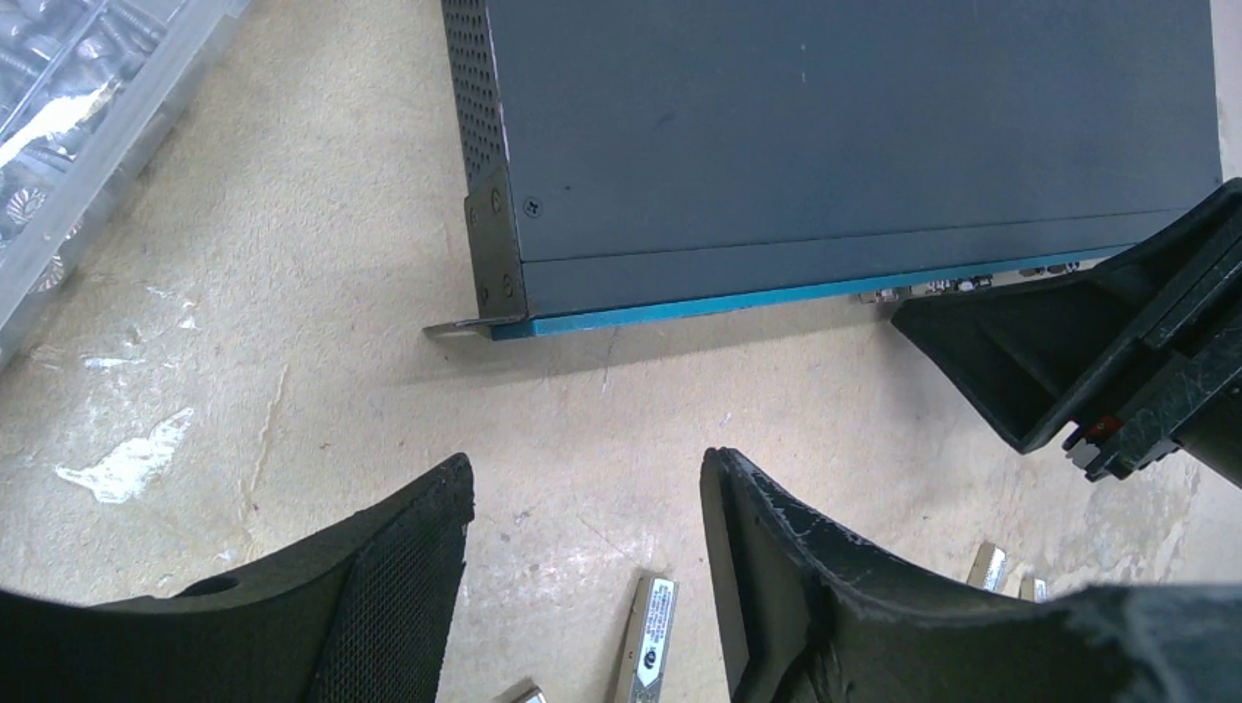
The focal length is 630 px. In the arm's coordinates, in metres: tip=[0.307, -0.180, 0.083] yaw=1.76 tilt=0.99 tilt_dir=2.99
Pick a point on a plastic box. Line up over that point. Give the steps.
Plastic box: pixel (106, 59)
Where the gripper would land: (508, 441)
Gap right in the picture ≈ -0.109 m
Gap up in the picture ≈ 0.098 m
Picture right, in the arm's axes = (cos(yaw), sin(yaw)) = (cos(1.76), sin(1.76)) = (-0.188, 0.982)
Picture up, in the arm's axes = (-sin(yaw), cos(yaw)) = (-0.982, -0.188)
Move = gap right · picture right + gap up · picture up = -0.109 · (-0.188, 0.982) + 0.098 · (-0.982, -0.188) = (-0.076, -0.125) m
Goal = tip + move = (0.307, -0.180) + (-0.076, -0.125) = (0.231, -0.305) m
Distance to move = √((-0.076)² + (-0.125)²) = 0.146 m
Lined up already (within 0.02 m)? 0.146 ≥ 0.02, so no
